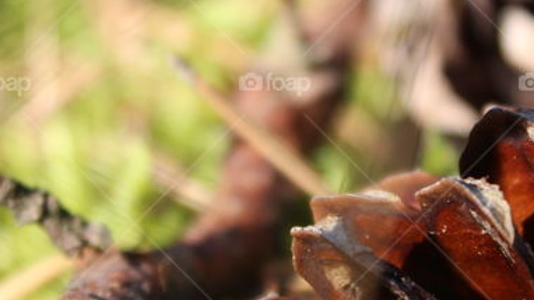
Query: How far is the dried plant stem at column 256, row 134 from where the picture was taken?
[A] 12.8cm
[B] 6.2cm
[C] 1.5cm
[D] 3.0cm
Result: A
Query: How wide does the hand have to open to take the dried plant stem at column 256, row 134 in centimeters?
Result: 0.2cm
